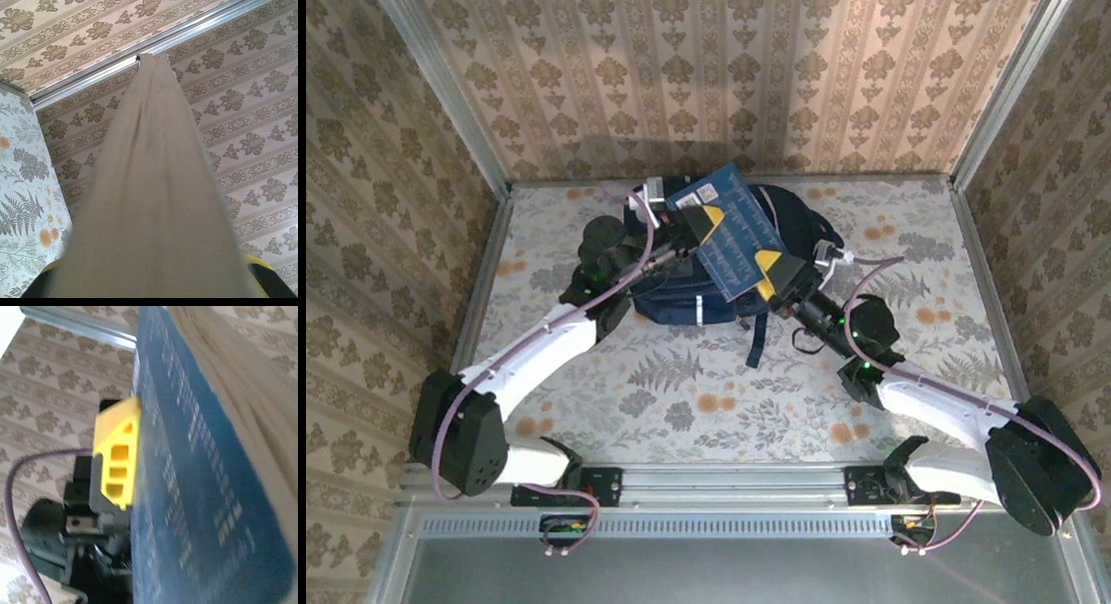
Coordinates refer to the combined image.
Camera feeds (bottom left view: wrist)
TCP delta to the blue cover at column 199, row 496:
right by 18 mm, up by 28 mm and back by 4 mm
